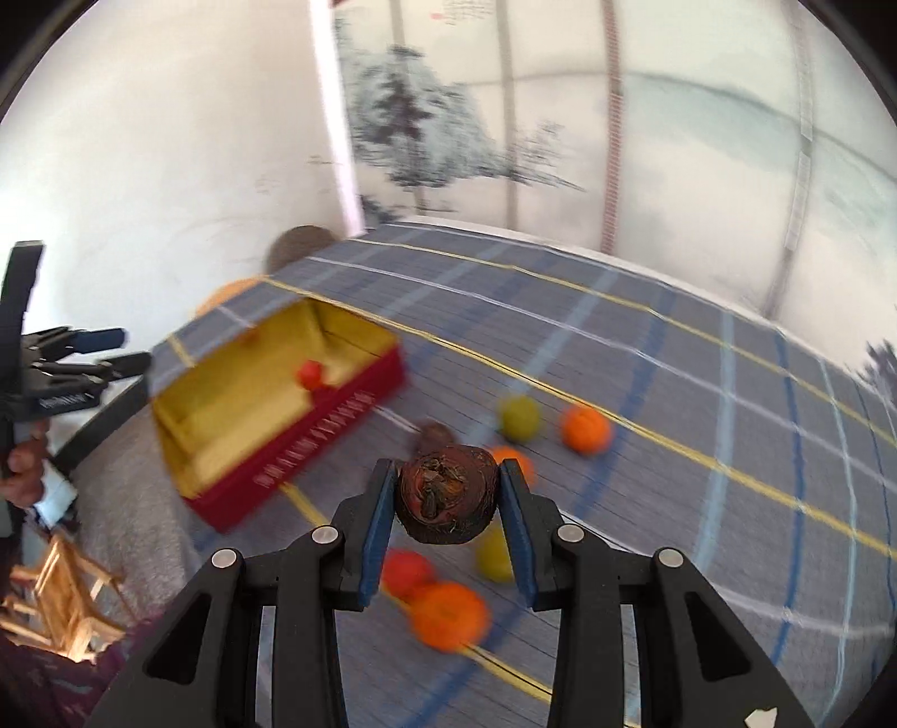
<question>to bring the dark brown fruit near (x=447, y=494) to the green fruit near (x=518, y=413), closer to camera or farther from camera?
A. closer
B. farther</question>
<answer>B.</answer>
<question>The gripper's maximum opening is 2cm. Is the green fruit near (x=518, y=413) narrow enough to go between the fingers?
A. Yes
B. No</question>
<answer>B.</answer>
